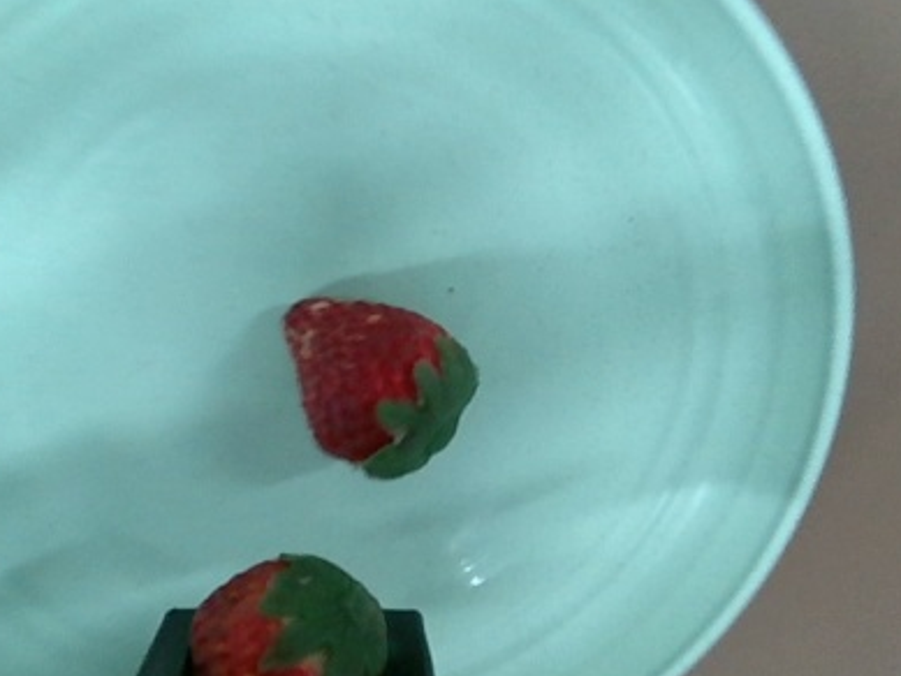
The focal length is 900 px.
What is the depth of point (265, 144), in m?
0.163
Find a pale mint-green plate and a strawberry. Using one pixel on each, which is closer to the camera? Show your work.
Pale mint-green plate: pixel (235, 56), depth ≈ 15.7 cm
Strawberry: pixel (290, 635), depth ≈ 13.5 cm
Compare the depths: 13.5 < 15.7
Answer: strawberry
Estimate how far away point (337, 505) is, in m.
0.189
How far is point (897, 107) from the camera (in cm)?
18.0
